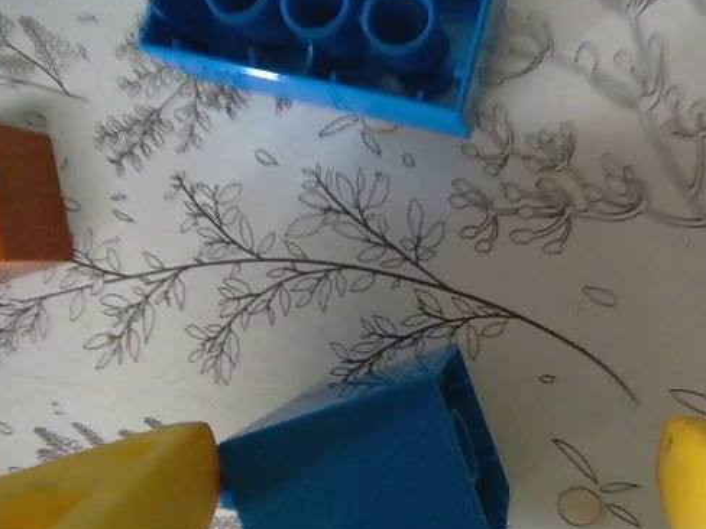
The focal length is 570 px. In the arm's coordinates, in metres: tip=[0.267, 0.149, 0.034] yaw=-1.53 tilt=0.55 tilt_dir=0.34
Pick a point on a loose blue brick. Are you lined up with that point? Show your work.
Loose blue brick: at (363, 487)
Where the gripper would land: (439, 450)
Offset right in the picture ≈ -0.011 m
Offset up in the picture ≈ -0.004 m
Picture right, in the arm's axes = (cos(yaw), sin(yaw)) = (cos(-1.53), sin(-1.53)) = (0.041, -0.999)
Picture up, in the arm's axes = (-sin(yaw), cos(yaw)) = (0.999, 0.041)
Move = offset right × picture right + offset up × picture up = -0.011 × (0.041, -0.999) + (-0.004) × (0.999, 0.041) = (-0.004, 0.011) m
Target = tip + move = (0.267, 0.149) + (-0.004, 0.011) = (0.263, 0.160) m
Distance to move = √((-0.004)² + 0.011²) = 0.012 m
Lined up (within 0.02 m)? 0.012 < 0.02, so yes
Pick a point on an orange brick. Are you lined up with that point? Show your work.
Orange brick: at (9, 192)
Where the gripper would land: (439, 450)
Offset right in the picture ≈ -0.092 m
Offset up in the picture ≈ 0.049 m
Picture right, in the arm's axes = (cos(yaw), sin(yaw)) = (cos(-1.53), sin(-1.53)) = (0.041, -0.999)
Picture up, in the arm's axes = (-sin(yaw), cos(yaw)) = (0.999, 0.041)
Move = offset right × picture right + offset up × picture up = -0.092 × (0.041, -0.999) + 0.049 × (0.999, 0.041) = (0.045, 0.094) m
Target = tip + move = (0.267, 0.149) + (0.045, 0.094) = (0.312, 0.243) m
Distance to move = √(0.045² + 0.094²) = 0.104 m
Lined up (within 0.02 m)? 0.104 ≥ 0.02, so no
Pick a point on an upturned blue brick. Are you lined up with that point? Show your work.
Upturned blue brick: at (329, 10)
Where the gripper would land: (439, 450)
Offset right in the picture ≈ -0.021 m
Offset up in the picture ≈ 0.081 m
Picture right, in the arm's axes = (cos(yaw), sin(yaw)) = (cos(-1.53), sin(-1.53)) = (0.041, -0.999)
Picture up, in the arm's axes = (-sin(yaw), cos(yaw)) = (0.999, 0.041)
Move = offset right × picture right + offset up × picture up = -0.021 × (0.041, -0.999) + 0.081 × (0.999, 0.041) = (0.080, 0.024) m
Target = tip + move = (0.267, 0.149) + (0.080, 0.024) = (0.347, 0.173) m
Distance to move = √(0.080² + 0.024²) = 0.084 m
Lined up (within 0.02 m)? 0.084 ≥ 0.02, so no
